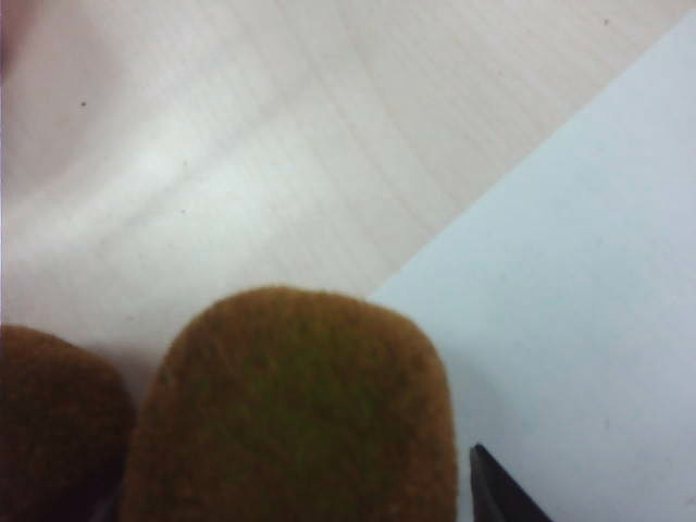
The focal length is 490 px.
what depth is the kiwi at column 298, row 405 at
In centimeters, please.

7.6 cm.

Does the hand have to go higher or lower in its camera image to point at the kiwi at column 298, row 405?

Up.

